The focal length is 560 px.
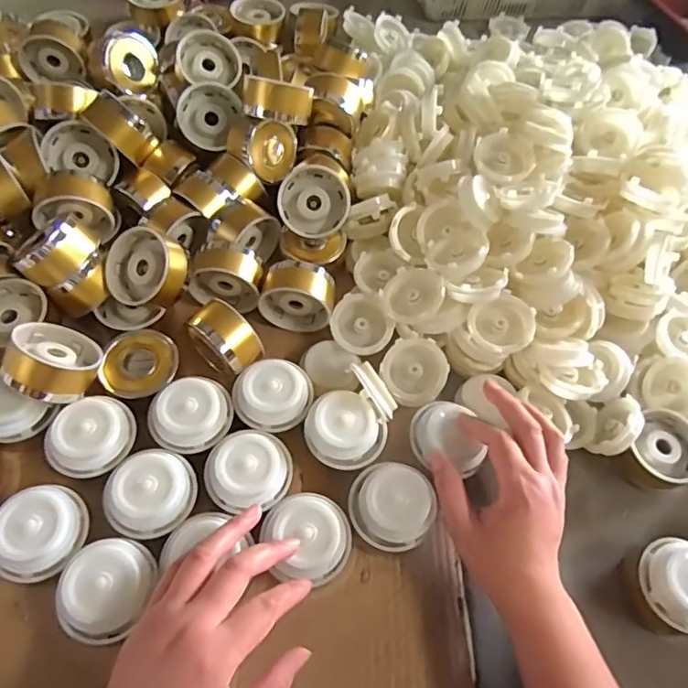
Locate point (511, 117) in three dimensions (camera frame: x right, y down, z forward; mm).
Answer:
(174, -234, 581)

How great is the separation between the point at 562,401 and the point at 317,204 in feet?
0.951

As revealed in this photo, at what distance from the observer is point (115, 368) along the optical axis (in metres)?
0.471

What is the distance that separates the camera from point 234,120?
558 mm

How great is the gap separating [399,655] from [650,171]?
494mm

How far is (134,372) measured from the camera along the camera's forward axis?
0.466 meters

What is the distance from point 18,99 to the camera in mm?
577

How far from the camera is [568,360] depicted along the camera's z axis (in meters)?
0.490

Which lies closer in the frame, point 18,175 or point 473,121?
point 18,175

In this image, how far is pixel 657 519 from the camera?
0.485 metres

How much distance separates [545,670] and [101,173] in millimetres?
554

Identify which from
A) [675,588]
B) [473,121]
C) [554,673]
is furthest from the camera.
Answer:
[473,121]

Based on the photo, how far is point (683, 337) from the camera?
53.4 centimetres

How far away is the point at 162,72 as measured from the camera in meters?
0.642

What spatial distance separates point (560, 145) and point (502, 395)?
0.259 m

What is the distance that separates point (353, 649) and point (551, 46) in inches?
28.64

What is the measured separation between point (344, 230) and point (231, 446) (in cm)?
24.8

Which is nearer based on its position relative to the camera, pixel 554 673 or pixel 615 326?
pixel 554 673

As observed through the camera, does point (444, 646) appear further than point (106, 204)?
No

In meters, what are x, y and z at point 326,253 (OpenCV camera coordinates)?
(-0.017, -0.088, 0.550)

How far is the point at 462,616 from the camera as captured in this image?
42.8cm

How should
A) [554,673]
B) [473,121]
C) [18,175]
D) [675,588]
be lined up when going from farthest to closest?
[473,121]
[18,175]
[675,588]
[554,673]

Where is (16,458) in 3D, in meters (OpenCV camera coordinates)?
(-0.262, 0.092, 0.449)
